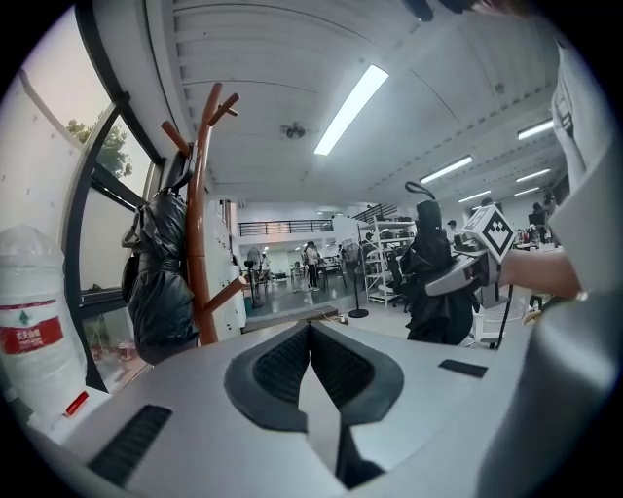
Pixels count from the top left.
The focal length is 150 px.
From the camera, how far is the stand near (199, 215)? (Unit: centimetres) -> I'd say 21.8 centimetres.
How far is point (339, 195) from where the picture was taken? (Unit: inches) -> About 133.2 inches from the camera.
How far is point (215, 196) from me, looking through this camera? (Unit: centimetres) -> 245.7 centimetres, roughly.
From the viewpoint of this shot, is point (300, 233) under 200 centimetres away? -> no
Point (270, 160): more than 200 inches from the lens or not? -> no
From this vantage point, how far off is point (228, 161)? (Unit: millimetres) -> 1937 millimetres.
